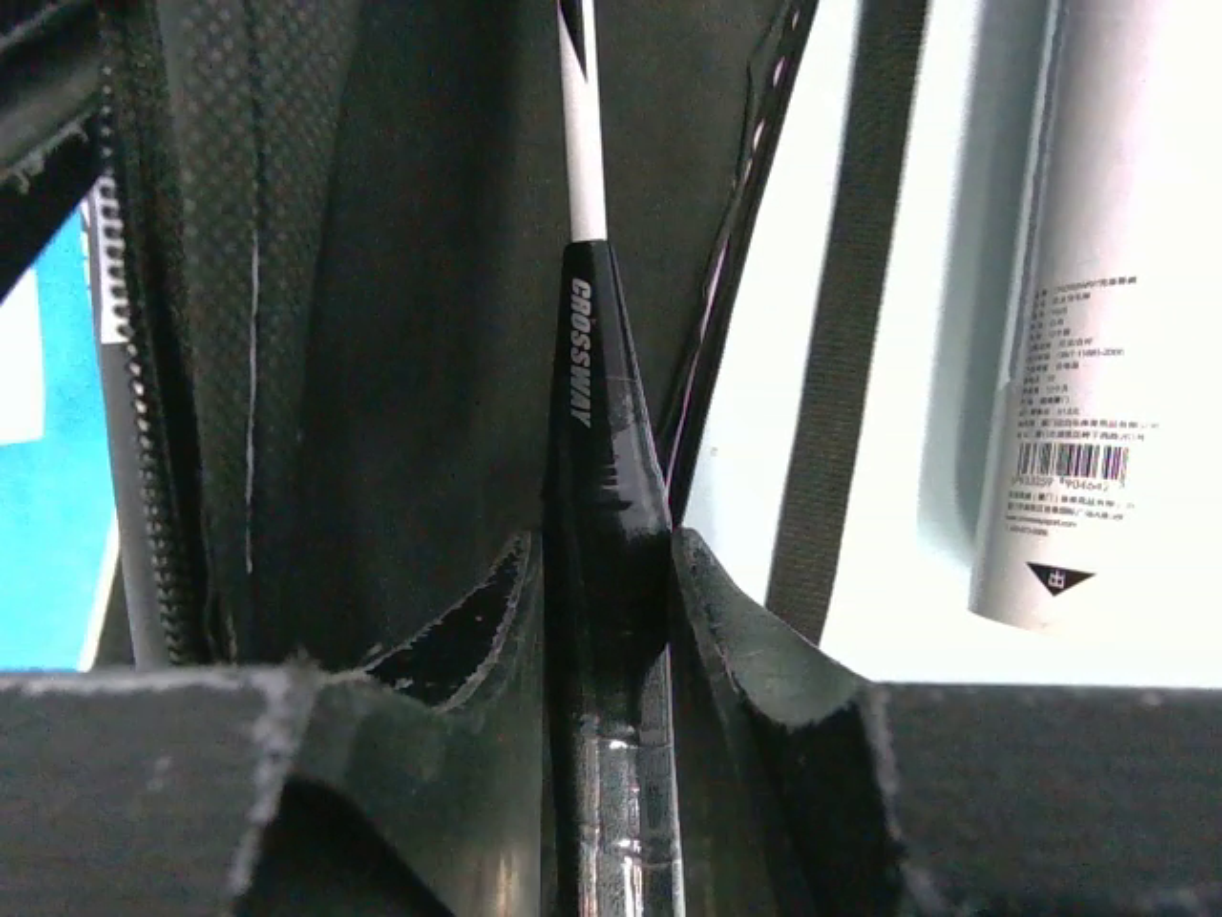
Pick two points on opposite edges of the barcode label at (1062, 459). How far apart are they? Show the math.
Physical size: about 2.2 cm
Endpoints: (1019, 456), (1128, 464)
Apparent size = sqrt((1128 - 1019)^2 + (464 - 456)^2) = 109 px
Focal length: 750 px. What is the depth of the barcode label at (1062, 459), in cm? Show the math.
Depth = focal length * physical size / apparent size = 750 * 2.2 / 109 = 15.1 cm
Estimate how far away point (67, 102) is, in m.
0.07
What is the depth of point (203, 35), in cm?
7.6
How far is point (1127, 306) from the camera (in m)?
0.16
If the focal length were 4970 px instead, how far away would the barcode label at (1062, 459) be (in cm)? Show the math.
Depth = focal length * physical size / apparent size = 4970 * 2.2 / 109 = 100.3 cm
